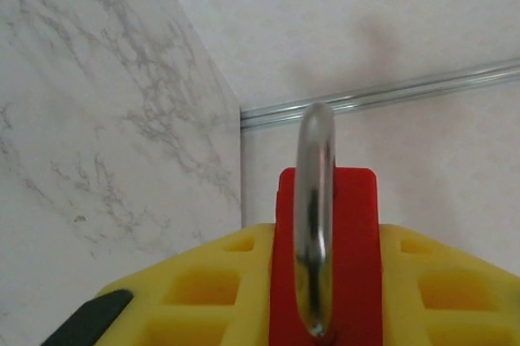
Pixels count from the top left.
[INFO] range to the steel shackle: 6.4 cm
[INFO] the steel shackle span: 3.9 cm
